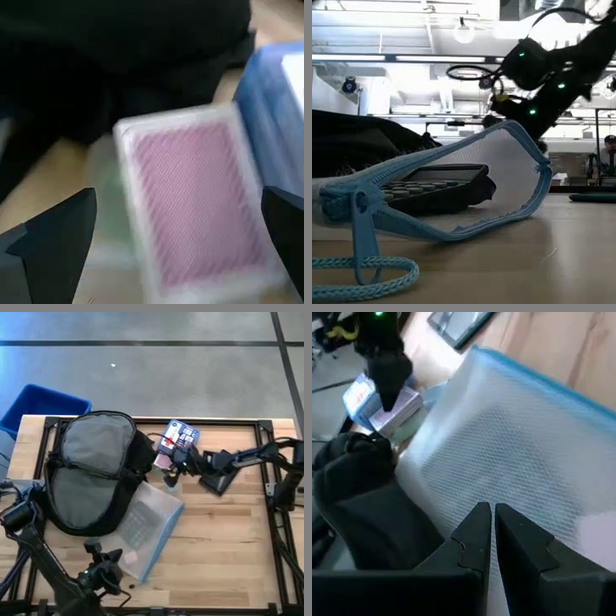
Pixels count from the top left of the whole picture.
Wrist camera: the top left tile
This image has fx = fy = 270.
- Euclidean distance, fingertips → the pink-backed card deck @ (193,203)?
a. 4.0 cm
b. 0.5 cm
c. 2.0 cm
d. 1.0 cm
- c
